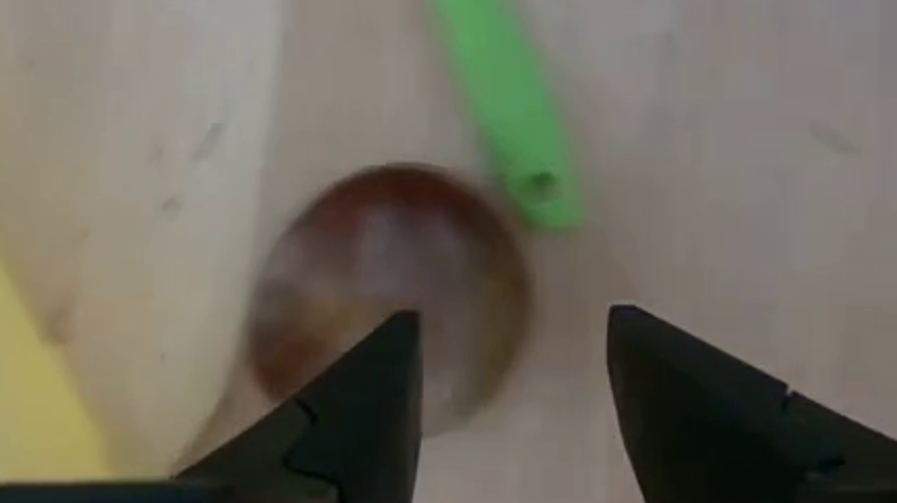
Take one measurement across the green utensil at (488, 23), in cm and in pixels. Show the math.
Actual span ~ 1.8 cm
Opposite edges: (445, 41), (517, 13)
Span in the image = sqrt((517 - 445)**2 + (41 - 13)**2) = 77 px
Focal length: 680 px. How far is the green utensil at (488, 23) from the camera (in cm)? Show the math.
Depth = focal length * actual span / span in the image = 680 * 1.8 / 77 = 15.9 cm
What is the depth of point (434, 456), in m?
0.164
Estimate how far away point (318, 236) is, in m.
0.152
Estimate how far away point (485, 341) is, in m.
0.147
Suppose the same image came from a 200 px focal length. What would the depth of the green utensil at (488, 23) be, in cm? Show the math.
Depth = focal length * actual span / span in the image = 200 * 1.8 / 77 = 4.7 cm
